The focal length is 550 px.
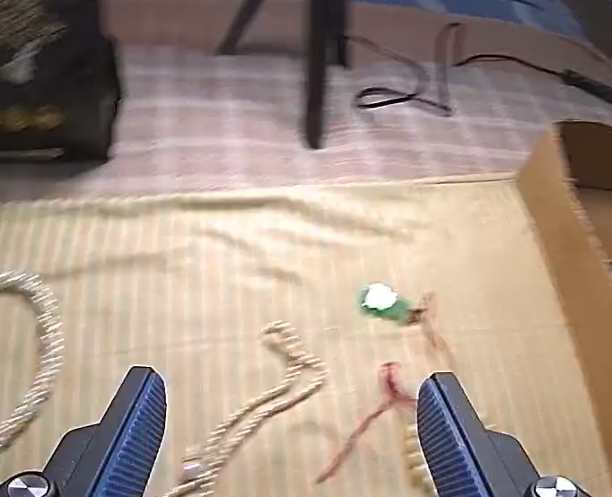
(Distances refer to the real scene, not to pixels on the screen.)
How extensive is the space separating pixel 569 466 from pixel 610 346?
0.072 m

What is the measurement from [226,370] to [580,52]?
59.0cm

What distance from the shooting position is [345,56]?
459 mm

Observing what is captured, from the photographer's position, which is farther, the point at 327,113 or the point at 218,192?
the point at 327,113

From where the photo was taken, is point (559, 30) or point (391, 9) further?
point (559, 30)

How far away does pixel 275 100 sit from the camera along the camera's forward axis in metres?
0.414

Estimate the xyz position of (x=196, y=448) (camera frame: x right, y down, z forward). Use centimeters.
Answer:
(-5.1, 9.4, 24.6)

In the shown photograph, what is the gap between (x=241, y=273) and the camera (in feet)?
1.016

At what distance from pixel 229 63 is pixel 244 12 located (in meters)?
0.046

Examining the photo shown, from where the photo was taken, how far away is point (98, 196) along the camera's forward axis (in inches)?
12.87

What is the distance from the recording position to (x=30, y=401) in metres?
0.236

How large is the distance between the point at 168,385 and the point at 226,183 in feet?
0.464

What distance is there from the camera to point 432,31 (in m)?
0.532

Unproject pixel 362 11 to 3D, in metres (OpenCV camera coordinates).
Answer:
(0.059, -0.242, 0.527)

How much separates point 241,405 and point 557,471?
179mm

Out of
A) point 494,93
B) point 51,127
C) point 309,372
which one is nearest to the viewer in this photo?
point 309,372

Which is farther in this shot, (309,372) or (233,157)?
(233,157)

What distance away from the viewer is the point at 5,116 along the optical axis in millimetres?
294

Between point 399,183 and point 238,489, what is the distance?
0.758 feet

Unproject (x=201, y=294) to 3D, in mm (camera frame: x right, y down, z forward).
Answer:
(-57, 25, 296)

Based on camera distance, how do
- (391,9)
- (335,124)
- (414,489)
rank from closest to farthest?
(414,489) < (335,124) < (391,9)

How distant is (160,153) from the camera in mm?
357

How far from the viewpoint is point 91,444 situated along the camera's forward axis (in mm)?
86
